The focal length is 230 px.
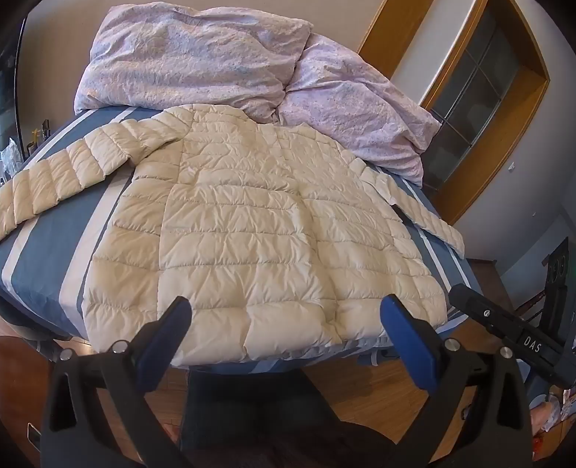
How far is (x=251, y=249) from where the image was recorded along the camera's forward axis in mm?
257

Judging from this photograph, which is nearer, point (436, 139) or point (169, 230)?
point (169, 230)

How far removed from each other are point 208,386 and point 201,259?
0.278 metres

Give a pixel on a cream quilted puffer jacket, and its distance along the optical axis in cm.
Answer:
[251, 223], 28.5 cm

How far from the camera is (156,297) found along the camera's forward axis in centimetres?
19.4

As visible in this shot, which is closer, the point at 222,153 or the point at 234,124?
the point at 222,153

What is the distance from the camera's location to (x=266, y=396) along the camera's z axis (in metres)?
0.359

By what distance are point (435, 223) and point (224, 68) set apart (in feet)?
2.359

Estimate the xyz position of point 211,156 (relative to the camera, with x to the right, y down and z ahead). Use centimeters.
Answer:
(-13.2, -13.3, 35.8)

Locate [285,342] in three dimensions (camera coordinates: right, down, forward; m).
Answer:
(-0.002, 0.104, 0.200)

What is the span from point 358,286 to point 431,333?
210 mm

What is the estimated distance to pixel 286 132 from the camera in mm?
536

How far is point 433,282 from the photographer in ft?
1.136

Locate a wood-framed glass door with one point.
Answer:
[484,86]

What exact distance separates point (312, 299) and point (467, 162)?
179.6 cm

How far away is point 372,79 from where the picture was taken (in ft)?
1.758

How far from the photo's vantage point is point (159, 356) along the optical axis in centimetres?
6.9

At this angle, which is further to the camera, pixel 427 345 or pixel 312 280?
pixel 312 280

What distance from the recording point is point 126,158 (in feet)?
0.856
